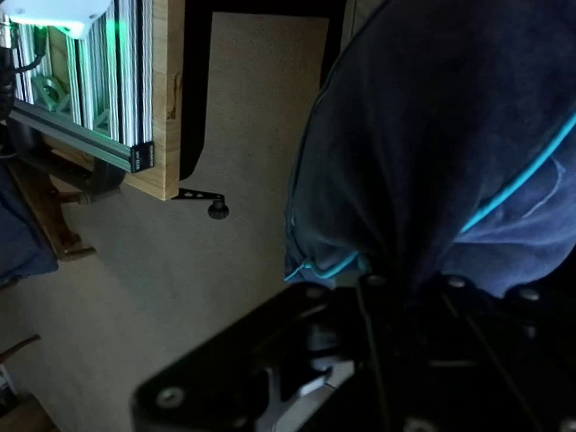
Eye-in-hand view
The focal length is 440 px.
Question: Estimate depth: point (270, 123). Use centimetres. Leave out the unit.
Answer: 141.7

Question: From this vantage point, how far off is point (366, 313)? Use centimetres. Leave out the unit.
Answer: 10.5

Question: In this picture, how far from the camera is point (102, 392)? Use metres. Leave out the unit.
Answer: 2.895

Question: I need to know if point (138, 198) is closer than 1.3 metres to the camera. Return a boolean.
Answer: false

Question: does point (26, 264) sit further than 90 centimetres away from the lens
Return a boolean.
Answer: true

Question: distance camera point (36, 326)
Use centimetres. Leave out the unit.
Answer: 305.3

